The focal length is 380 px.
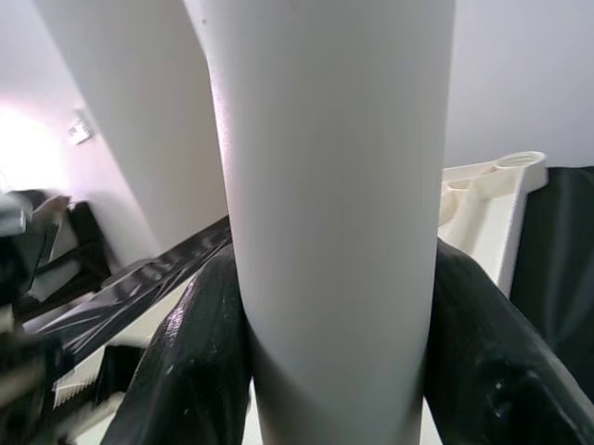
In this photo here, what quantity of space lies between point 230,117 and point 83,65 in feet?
3.364

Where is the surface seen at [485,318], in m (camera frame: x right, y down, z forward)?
(0.029, 0.016, 0.057)

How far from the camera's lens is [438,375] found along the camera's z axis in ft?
0.207

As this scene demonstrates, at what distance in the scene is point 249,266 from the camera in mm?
61

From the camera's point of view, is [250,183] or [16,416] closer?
[250,183]

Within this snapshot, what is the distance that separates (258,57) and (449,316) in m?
0.050

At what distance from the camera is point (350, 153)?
0.054 meters

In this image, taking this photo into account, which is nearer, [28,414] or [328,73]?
[328,73]

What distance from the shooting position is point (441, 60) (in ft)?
0.184

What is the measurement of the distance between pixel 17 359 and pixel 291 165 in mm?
165

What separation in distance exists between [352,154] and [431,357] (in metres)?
0.039

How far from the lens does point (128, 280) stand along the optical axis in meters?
0.673

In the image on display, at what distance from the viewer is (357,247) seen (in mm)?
55

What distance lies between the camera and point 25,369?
15.4 cm

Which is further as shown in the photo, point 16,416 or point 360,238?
point 16,416

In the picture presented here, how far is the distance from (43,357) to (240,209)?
152 mm

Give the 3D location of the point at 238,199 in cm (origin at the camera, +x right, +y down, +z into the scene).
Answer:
(-1.0, -0.3, 6.1)

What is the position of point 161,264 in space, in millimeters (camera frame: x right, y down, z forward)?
(-256, 91, 702)

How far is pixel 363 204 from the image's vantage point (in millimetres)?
55

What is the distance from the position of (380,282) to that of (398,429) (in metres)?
0.031

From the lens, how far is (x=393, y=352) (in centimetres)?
6.1
